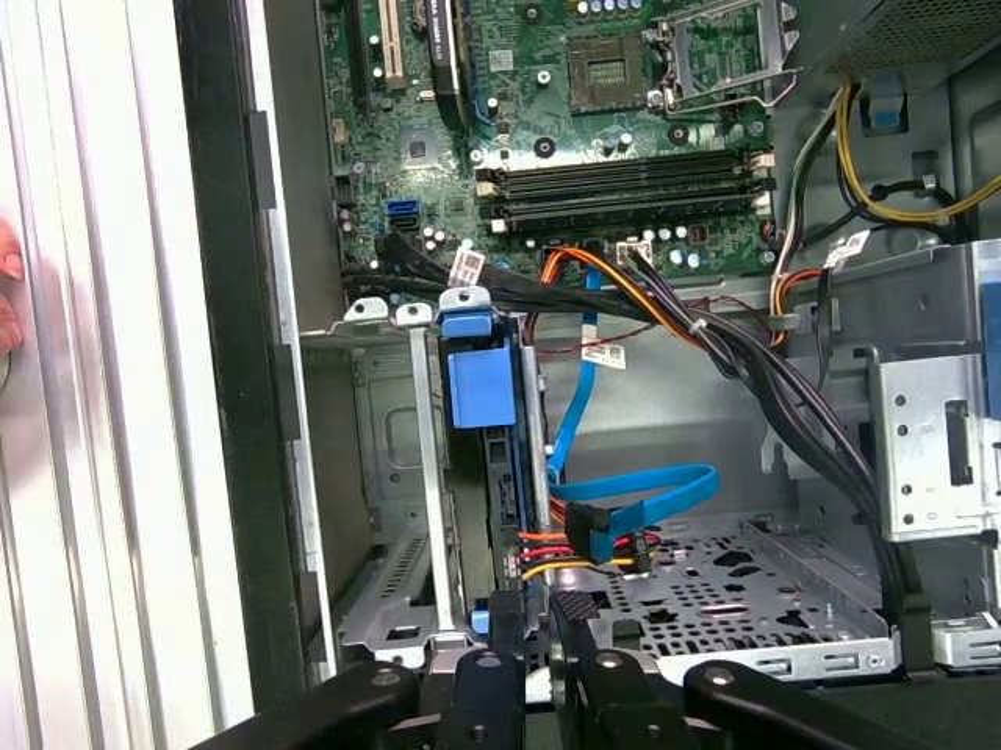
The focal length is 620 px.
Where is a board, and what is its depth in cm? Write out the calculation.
Position in the image: (398, 152)
Endpoints: (332, 139), (768, 139)
Size in the image = 768 − 332 = 436 px
Actual size ≈ 24.4 cm
Depth = focal length × actual size ÷ size in the image = 620 × 24.4 ÷ 436 = 34.7 cm
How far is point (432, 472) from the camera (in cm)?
21.8
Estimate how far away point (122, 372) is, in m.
0.38
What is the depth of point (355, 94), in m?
0.34
